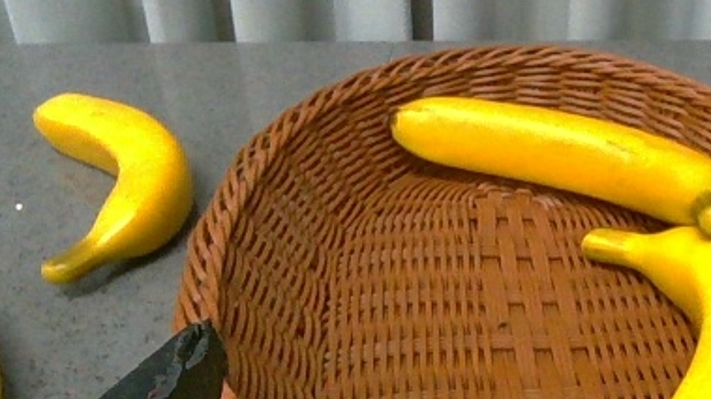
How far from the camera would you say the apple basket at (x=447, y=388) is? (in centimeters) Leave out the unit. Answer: 28.4
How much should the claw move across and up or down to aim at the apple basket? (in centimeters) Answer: left 0.6, then down 14.5
